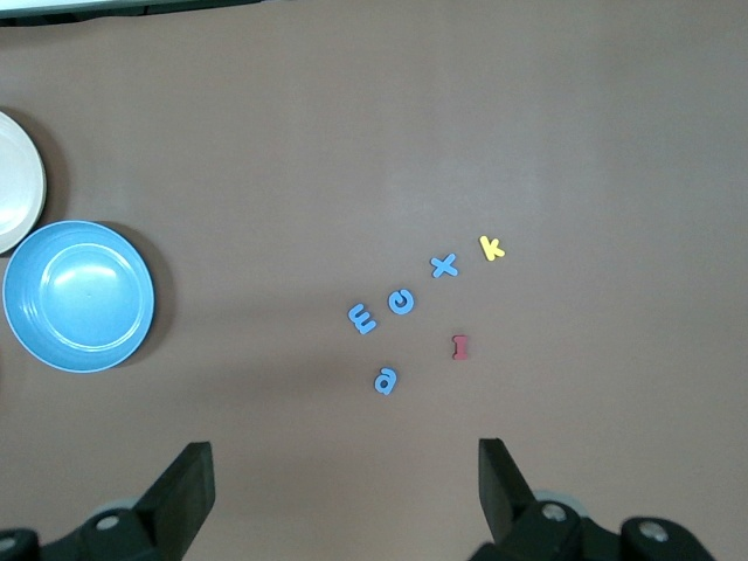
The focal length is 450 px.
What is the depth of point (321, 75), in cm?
57.2
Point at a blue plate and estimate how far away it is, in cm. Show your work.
Pixel: (80, 295)
Endpoints: (24, 242), (133, 351)
Size in pixels = √((133 - 24)² + (351 - 242)²) = 154 px
True size ≈ 19.8 cm
Distance from the camera = focal length × true size / size in pixels = 450 × 19.8 / 154 = 57.9 cm
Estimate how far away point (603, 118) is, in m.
0.567
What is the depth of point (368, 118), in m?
0.575
